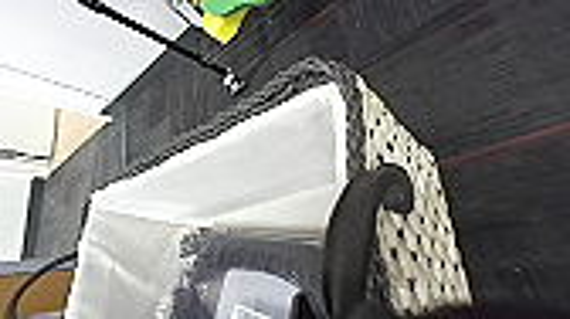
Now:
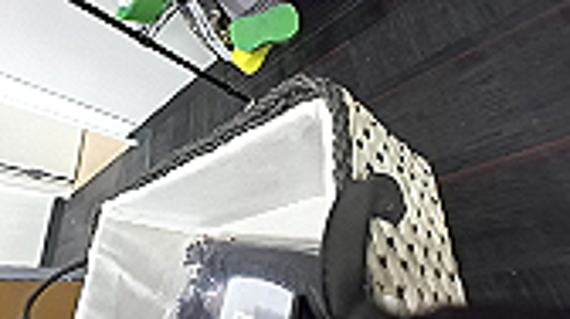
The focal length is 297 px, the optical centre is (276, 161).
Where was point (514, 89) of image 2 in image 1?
[527, 60]
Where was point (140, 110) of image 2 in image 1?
[114, 85]
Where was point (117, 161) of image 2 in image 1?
[92, 139]
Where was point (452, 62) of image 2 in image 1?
[456, 27]
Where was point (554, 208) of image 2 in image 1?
[567, 200]
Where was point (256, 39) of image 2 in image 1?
[229, 1]
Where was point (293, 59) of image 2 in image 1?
[274, 24]
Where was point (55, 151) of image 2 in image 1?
[28, 128]
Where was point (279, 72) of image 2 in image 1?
[259, 40]
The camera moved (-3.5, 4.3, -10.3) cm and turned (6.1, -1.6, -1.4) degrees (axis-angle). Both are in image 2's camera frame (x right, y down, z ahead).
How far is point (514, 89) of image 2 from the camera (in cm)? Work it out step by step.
In image 1: (527, 60)
Lens distortion: small
Corrected for the turn = (527, 60) rotated by (-6.1, 1.6, 1.4) degrees = (536, 98)
Parallax in x = 536 − 514 = 22 px
Pixels from centre = 536 − 276 = 260 px
Depth = (focal length × move right − pixels from centre × move ahead) / parallax = (297 × (-3.5) − 260 × (-10.3)) / 22 = (-1039.5 − (-2678)) / 22 = 1638.5 / 22 = 74.5 cm
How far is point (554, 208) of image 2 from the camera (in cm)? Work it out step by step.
In image 1: (567, 200)
Lens distortion: small
Corrected for the turn = (567, 200) rotated by (-6.1, 1.6, 1.4) degrees = (589, 242)
Parallax in x = 589 − 554 = 35 px
Pixels from centre = 589 − 276 = 313 px
Depth = (focal length × move right − pixels from centre × move ahead) / parallax = (297 × (-3.5) − 313 × (-10.3)) / 35 = (-1039.5 − (-3223.9)) / 35 = 2184.4 / 35 = 62.4 cm
